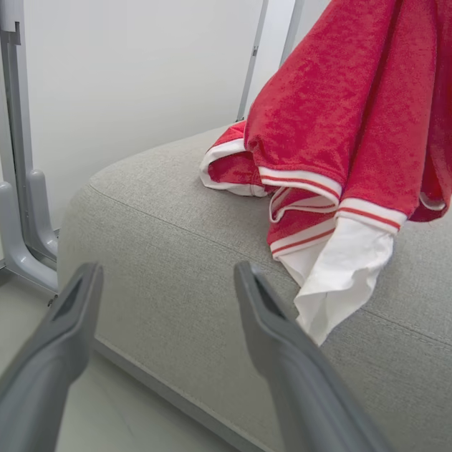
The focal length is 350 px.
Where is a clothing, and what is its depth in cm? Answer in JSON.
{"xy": [338, 122], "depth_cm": 27.9}
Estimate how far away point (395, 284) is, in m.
0.320
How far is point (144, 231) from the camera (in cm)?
40.9
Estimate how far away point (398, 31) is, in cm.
25.1
